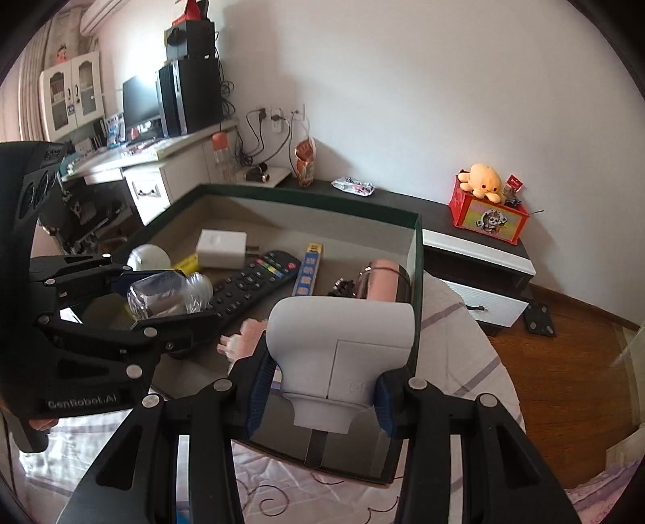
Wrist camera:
Seen from the camera, the point at (434, 342) lies at a depth of 189 mm.
From where the picture was taken, the point at (481, 377) is about 160 mm away.
Relative to the camera, the point at (318, 202) sits at a depth of 264 mm.
The photo places the point at (223, 342) at a depth of 164 mm.
In this image, the depth of the point at (331, 475) is roughly 86 mm.
The range from the camera to the point at (159, 323) is 107 mm.
The distance between the lens and the point at (271, 356) is 92 mm.
